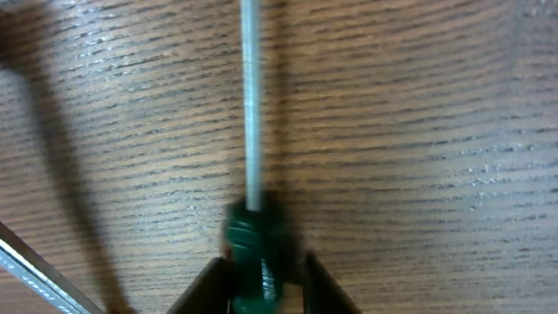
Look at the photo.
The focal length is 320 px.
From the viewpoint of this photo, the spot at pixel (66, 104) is 0.074 metres away.
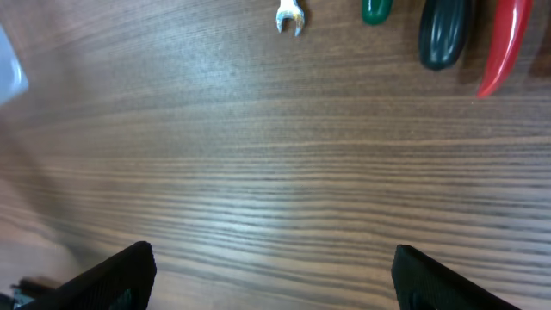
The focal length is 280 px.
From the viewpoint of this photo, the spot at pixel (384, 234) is 0.206 metres away.
